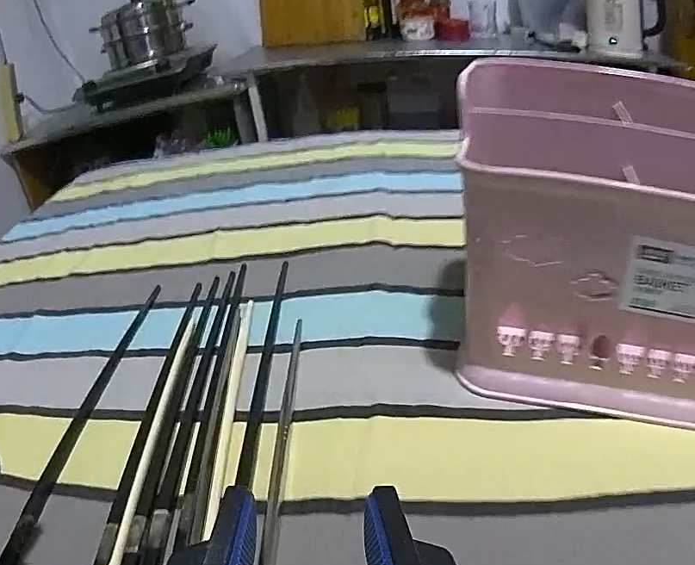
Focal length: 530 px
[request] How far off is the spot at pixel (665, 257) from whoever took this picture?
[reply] ~18.0 cm
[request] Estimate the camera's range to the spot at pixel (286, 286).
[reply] ~34.4 cm
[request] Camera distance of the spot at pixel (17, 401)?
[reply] ~27.5 cm
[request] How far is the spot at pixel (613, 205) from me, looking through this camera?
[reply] ~17.8 cm
